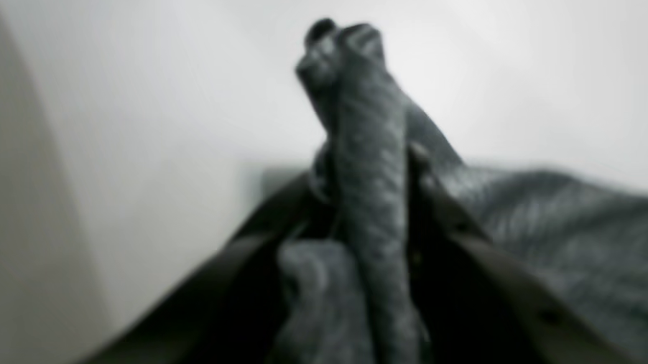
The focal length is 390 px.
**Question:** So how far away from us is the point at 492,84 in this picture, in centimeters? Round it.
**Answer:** 21 cm.

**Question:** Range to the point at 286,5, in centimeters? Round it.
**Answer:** I'd estimate 22 cm.

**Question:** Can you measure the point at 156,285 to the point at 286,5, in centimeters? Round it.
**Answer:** Close to 15 cm.

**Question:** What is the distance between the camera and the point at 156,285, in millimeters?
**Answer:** Looks like 177 mm.

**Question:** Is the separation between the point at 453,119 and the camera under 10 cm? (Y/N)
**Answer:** N

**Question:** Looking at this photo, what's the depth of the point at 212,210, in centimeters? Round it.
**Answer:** About 19 cm from the camera.

